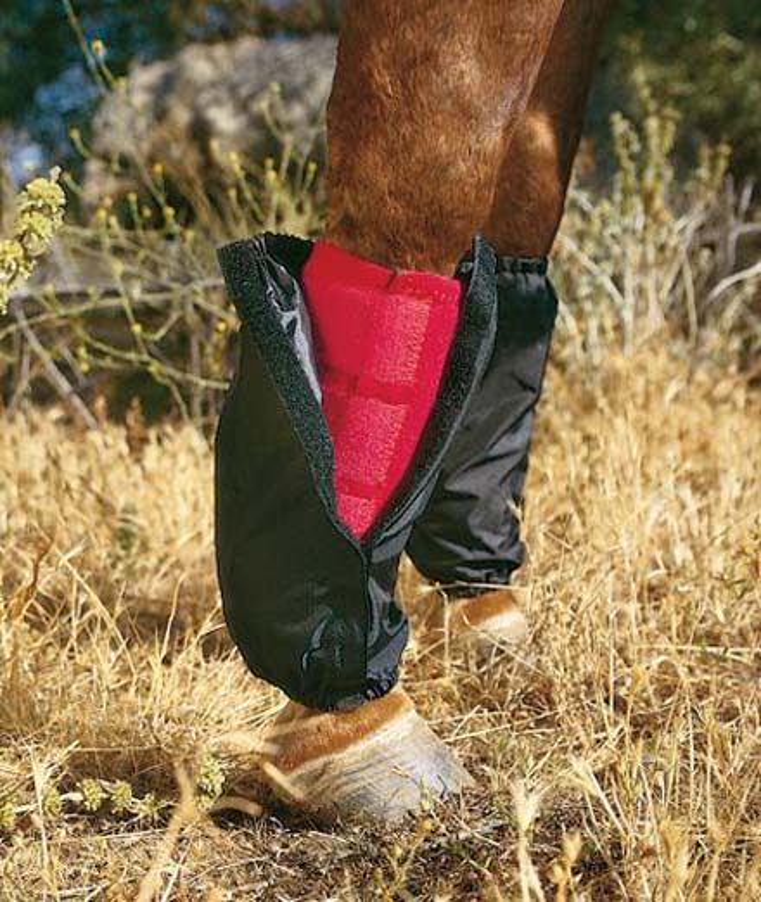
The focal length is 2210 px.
<question>Check the length of the black nylon boot cover at [291, 495]. (in m)</question>
<answer>0.32</answer>
<question>How far from the camera would you say the black nylon boot cover at [291, 495] is (m)?</question>
<answer>1.51</answer>
